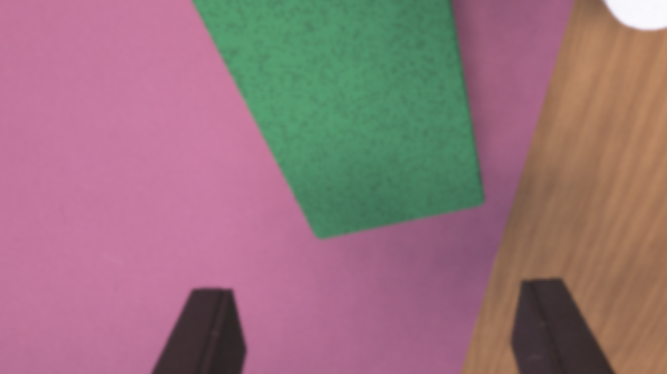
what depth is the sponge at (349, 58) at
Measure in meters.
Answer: 0.154 meters
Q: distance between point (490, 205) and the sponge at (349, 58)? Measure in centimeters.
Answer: 10.7 centimeters
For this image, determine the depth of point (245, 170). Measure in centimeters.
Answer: 21.9 centimeters
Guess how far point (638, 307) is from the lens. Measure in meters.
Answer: 0.277 meters
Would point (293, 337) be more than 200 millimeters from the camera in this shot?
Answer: yes
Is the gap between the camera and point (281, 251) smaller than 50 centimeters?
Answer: yes
